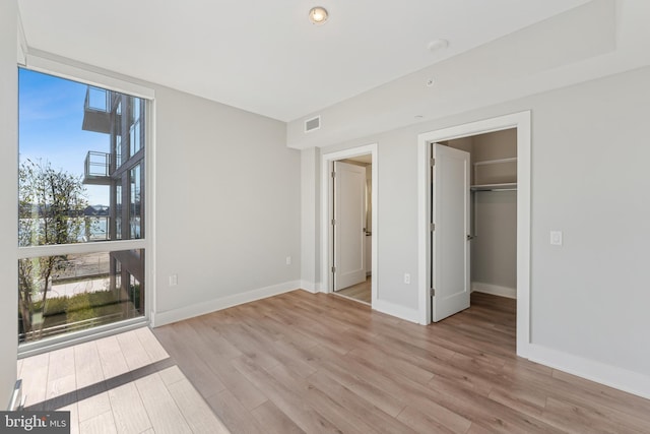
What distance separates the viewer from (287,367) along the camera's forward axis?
243 centimetres

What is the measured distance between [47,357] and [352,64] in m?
3.96

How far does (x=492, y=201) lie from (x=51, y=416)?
17.2 ft

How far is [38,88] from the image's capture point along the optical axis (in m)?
2.61

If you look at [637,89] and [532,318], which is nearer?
[637,89]

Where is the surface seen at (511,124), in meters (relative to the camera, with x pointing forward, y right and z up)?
(2.65, 1.78, 0.88)

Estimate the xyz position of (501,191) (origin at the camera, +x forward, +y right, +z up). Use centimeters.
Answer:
(438, 278, 40)

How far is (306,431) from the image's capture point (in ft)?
5.67

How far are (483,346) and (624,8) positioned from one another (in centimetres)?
274

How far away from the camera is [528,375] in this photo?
7.52ft

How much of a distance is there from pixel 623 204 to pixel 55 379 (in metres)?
4.66

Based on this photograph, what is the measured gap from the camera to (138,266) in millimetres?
3221

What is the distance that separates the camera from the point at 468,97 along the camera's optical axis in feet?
8.47

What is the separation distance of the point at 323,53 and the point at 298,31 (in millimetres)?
361

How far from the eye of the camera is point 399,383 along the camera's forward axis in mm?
2191

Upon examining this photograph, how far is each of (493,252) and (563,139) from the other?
2.50 m

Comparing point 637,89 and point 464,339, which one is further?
point 464,339

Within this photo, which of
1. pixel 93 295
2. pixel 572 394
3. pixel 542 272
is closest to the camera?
pixel 572 394

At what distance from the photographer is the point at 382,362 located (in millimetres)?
2502

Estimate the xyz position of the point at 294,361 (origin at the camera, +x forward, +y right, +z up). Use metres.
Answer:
(2.53, -0.28, -1.31)

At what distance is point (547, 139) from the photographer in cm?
245

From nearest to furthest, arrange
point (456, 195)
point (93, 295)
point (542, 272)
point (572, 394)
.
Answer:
point (572, 394) → point (542, 272) → point (93, 295) → point (456, 195)

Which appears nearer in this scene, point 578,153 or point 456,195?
point 578,153
